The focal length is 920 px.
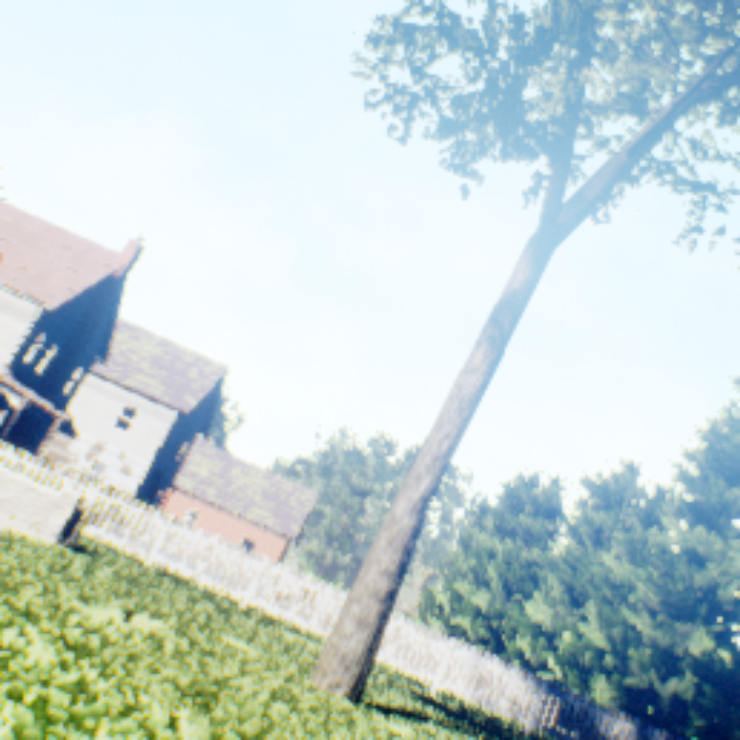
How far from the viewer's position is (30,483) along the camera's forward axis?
22353mm

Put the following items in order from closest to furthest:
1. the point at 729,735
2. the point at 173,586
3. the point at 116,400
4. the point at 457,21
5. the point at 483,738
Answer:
1. the point at 457,21
2. the point at 483,738
3. the point at 173,586
4. the point at 729,735
5. the point at 116,400

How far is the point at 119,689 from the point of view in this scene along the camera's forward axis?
8853 millimetres

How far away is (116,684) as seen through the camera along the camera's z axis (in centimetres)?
872

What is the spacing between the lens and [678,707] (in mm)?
34865

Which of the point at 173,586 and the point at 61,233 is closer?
the point at 173,586

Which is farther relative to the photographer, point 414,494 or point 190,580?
point 190,580

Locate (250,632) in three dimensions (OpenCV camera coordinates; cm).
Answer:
(-208, 479, 1891)

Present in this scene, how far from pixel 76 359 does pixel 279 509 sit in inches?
1430

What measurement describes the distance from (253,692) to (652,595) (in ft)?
86.8

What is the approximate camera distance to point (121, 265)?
46.6 m

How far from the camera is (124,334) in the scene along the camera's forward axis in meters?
64.2

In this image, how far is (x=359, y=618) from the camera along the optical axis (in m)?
15.0

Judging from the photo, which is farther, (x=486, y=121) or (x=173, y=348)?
(x=173, y=348)

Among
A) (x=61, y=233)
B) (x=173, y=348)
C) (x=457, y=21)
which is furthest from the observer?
(x=173, y=348)

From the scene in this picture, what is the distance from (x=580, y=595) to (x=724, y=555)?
456 inches

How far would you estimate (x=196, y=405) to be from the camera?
2380 inches

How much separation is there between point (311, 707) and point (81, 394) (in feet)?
164

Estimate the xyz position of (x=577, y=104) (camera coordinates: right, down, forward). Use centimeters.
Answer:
(394, -502, 1634)

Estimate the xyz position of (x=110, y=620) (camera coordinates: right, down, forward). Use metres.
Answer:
(-3.03, 2.91, 12.30)

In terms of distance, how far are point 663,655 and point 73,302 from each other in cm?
2949

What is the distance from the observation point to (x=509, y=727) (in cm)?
2367

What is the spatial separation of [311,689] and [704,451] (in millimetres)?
26068
